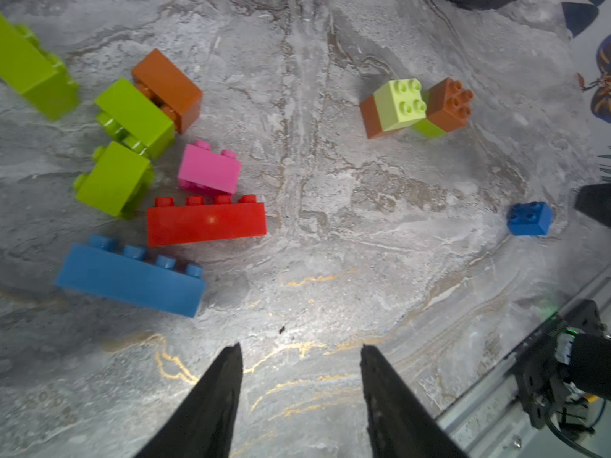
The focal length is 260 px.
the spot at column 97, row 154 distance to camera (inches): 5.0
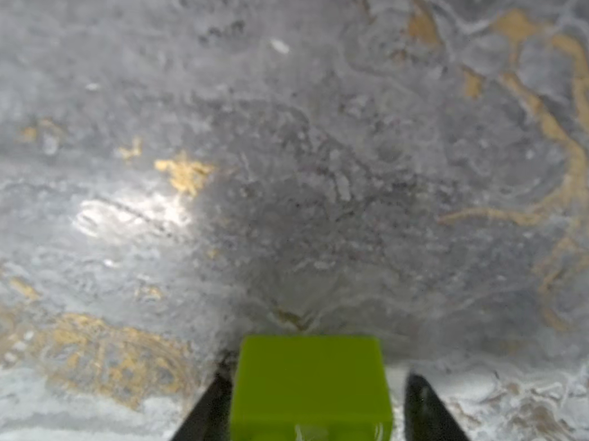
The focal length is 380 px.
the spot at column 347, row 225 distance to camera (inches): 2.8
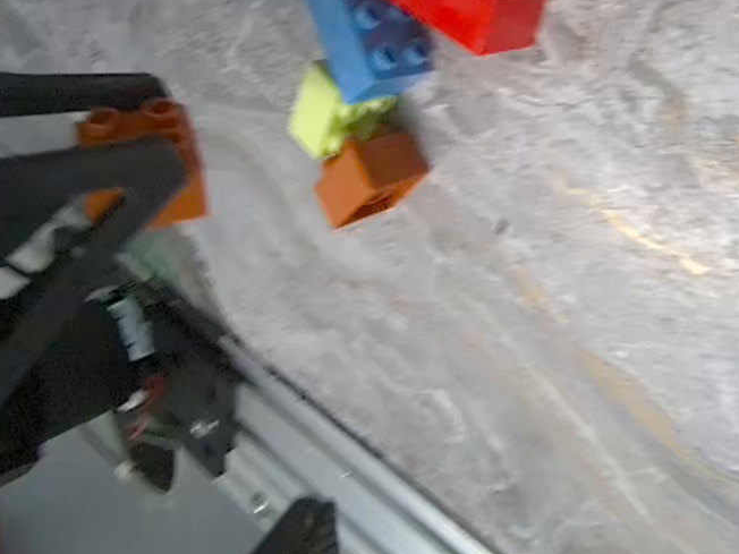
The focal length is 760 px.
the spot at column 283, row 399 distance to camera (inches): 17.0
